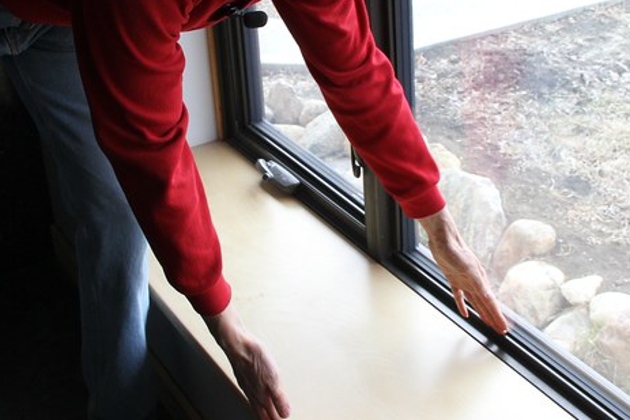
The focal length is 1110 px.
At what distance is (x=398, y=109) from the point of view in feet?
5.03

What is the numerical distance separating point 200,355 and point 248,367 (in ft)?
1.82

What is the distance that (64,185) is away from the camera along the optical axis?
5.88 feet

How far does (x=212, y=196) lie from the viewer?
89.5 inches

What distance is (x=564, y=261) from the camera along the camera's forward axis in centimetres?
167

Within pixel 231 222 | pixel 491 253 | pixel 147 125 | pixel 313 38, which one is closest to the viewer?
pixel 147 125

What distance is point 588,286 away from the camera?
1.65m

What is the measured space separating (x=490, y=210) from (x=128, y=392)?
0.70 m

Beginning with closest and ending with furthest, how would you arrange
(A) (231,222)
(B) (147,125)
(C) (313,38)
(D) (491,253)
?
1. (B) (147,125)
2. (C) (313,38)
3. (D) (491,253)
4. (A) (231,222)

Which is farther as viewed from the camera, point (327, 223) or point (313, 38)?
point (327, 223)

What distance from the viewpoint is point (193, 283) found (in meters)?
1.32

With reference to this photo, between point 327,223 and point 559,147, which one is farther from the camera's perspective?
point 327,223

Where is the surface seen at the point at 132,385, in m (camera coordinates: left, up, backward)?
(0.31, -0.30, -1.95)

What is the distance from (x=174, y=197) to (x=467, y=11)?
2.17 ft

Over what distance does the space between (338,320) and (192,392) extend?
365 millimetres

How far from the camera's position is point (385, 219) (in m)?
1.94

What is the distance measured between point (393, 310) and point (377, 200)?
0.20m

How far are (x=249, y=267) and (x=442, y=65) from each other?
0.52 metres

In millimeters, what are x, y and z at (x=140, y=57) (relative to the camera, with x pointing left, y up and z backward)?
(186, 163, -1187)

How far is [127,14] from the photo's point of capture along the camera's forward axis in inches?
45.5

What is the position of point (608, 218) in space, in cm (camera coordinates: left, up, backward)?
(-41, -1, -155)

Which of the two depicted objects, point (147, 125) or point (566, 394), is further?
point (566, 394)

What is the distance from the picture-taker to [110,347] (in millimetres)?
1901
